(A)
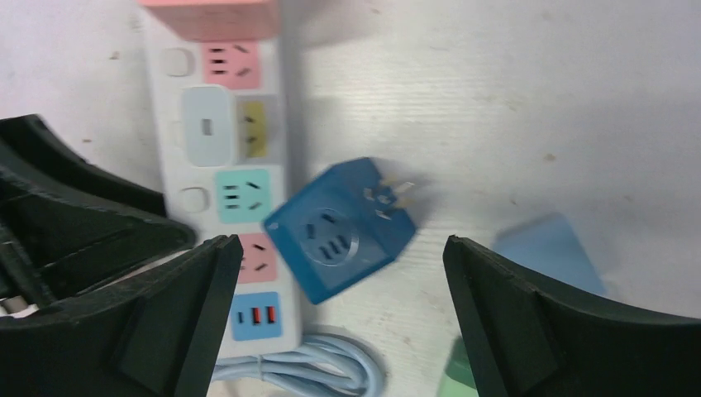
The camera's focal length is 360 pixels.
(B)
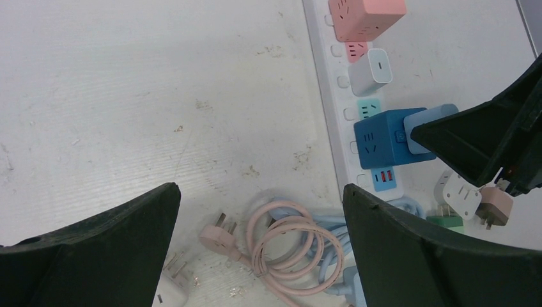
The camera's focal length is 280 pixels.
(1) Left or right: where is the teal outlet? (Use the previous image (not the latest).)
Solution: left
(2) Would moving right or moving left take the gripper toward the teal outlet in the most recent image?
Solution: right
